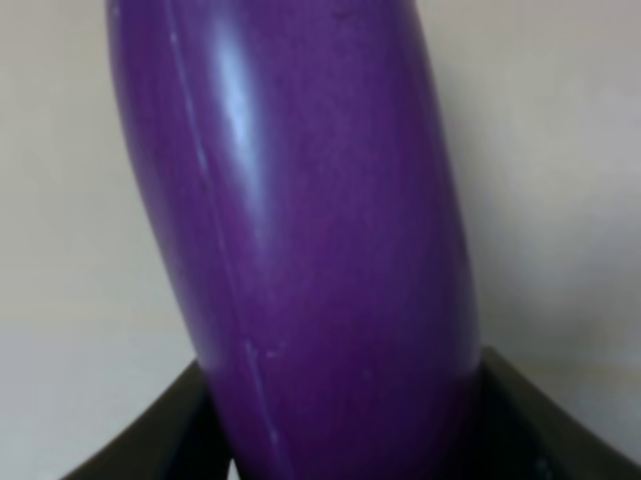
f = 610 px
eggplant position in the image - (301, 251)
